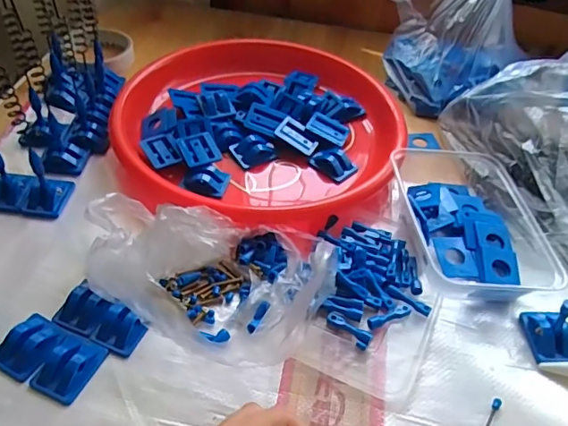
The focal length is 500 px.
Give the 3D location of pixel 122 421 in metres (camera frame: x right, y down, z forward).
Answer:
(-0.106, 0.137, 0.329)

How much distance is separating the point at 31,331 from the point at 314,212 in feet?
0.828

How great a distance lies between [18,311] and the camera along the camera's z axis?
0.378 m

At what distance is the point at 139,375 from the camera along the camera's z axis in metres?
0.352

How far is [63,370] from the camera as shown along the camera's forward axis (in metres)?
0.339

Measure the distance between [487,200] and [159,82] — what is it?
379mm

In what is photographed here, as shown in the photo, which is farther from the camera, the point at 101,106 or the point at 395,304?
the point at 101,106

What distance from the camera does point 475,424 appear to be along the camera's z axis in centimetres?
34.1

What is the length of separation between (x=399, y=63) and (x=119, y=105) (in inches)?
13.47

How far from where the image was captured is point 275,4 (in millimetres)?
782

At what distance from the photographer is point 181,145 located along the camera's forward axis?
0.505 m

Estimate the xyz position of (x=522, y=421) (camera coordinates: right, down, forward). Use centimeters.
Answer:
(16.5, 14.4, 34.5)

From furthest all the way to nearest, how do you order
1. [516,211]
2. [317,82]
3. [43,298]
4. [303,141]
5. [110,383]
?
[317,82]
[303,141]
[516,211]
[43,298]
[110,383]

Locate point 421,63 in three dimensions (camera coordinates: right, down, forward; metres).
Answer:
(0.169, -0.184, 0.613)

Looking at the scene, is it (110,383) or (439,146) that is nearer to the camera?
(110,383)

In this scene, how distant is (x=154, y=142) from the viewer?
0.506m

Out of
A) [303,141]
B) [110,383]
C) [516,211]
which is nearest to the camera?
[110,383]

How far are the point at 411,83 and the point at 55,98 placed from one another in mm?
419

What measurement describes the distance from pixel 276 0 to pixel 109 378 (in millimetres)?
628

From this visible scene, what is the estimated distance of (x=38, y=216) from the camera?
0.454m

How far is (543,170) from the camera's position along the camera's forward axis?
1.534 feet

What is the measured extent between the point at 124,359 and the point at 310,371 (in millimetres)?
135

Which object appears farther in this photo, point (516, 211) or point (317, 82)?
point (317, 82)
